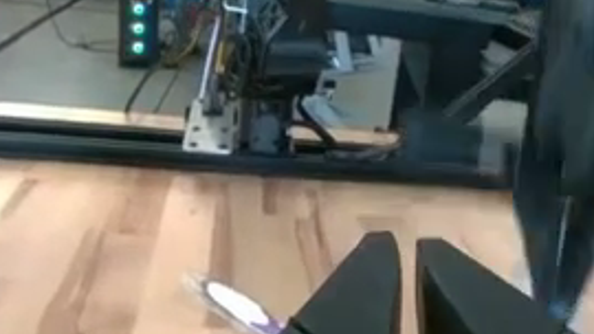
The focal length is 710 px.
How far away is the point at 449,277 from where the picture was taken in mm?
89

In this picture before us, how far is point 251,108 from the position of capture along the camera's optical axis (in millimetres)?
725

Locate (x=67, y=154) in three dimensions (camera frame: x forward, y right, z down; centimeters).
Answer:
(72.0, -22.6, -1.3)

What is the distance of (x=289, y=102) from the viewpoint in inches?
28.66

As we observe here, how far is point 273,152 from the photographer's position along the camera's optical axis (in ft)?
2.49

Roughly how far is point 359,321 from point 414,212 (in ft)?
2.11

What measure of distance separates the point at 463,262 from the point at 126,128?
27.20 inches

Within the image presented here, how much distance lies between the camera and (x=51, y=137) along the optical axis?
28.54 inches

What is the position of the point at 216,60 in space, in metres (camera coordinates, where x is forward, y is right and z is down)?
(0.715, -0.079, -0.107)

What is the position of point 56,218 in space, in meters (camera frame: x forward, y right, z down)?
(0.624, -0.205, 0.044)

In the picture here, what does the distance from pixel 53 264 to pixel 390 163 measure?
36.0cm

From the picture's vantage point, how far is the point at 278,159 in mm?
744

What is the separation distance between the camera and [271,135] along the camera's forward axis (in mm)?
744

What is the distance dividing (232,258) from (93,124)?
0.849 ft

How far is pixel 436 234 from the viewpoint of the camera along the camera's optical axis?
0.66 metres

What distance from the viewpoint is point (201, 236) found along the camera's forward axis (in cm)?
62.0

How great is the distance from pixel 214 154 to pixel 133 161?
81 mm

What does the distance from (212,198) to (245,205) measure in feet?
0.11
